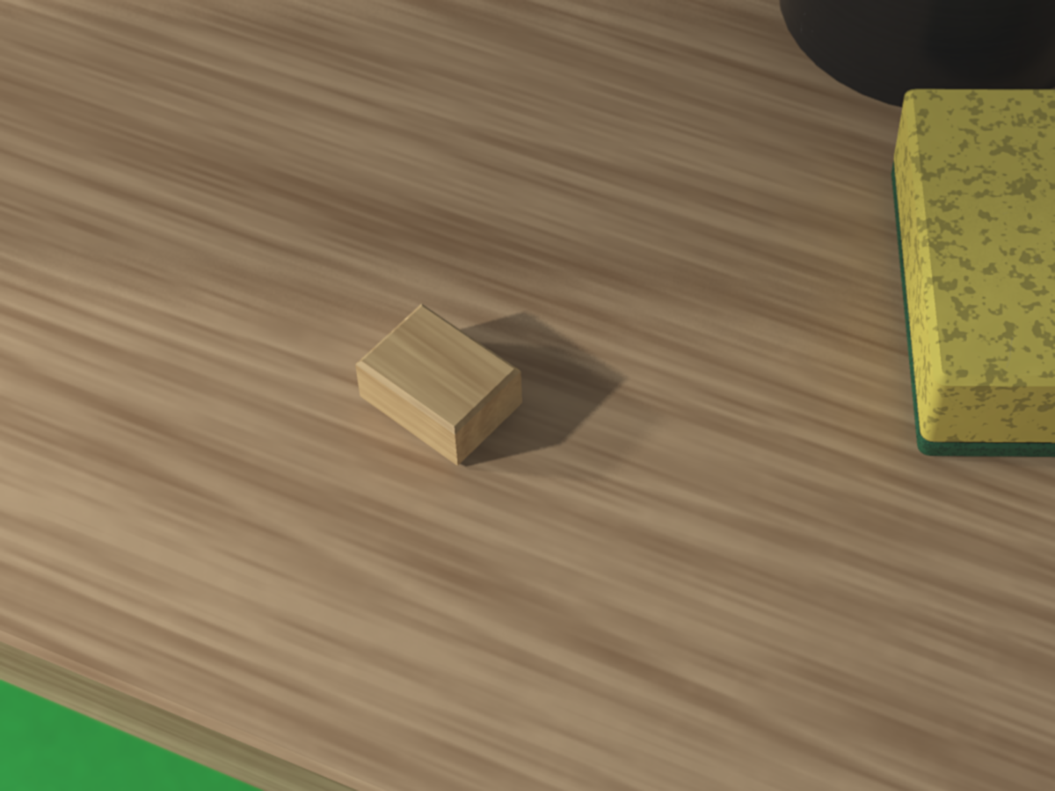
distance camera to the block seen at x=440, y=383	57.3 cm.
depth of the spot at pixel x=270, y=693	54.2 cm.
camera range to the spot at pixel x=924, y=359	56.6 cm.
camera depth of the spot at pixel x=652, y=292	61.1 cm.
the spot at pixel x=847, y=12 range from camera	63.2 cm.
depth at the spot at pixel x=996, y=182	58.5 cm.
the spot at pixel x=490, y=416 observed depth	57.7 cm.
